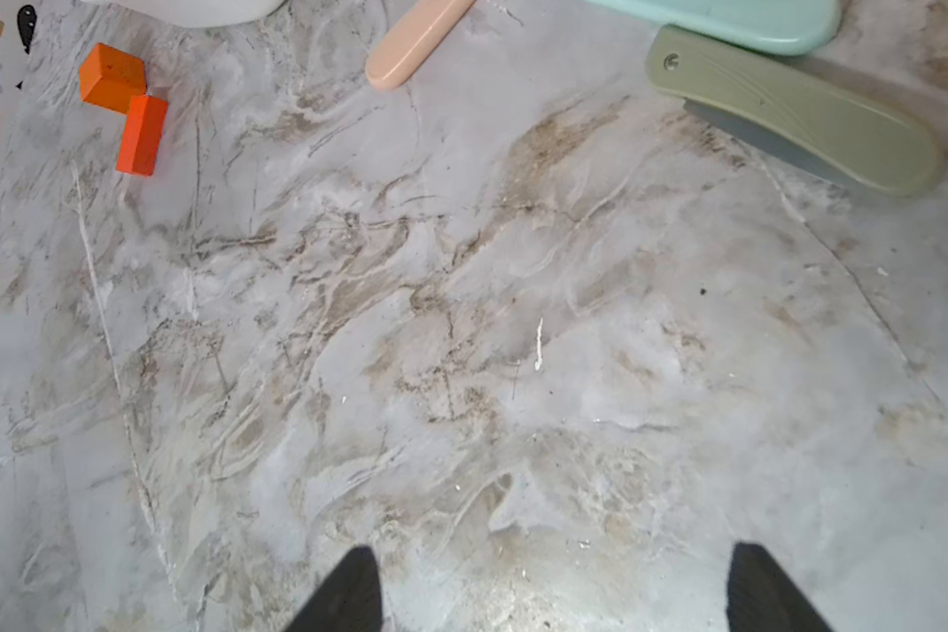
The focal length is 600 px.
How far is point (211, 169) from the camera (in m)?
0.37
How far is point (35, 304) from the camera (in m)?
0.47
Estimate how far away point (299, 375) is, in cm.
29.7
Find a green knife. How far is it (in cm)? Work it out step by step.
Pixel: (843, 136)
Edge pixels: (646, 59), (938, 174)
Size in pixels = √((938 - 646)² + (174 - 59)²) = 314 px
True size ≈ 9.8 cm
Distance from the camera = focal length · true size / size in pixels = 600 · 9.8 / 314 = 18.7 cm
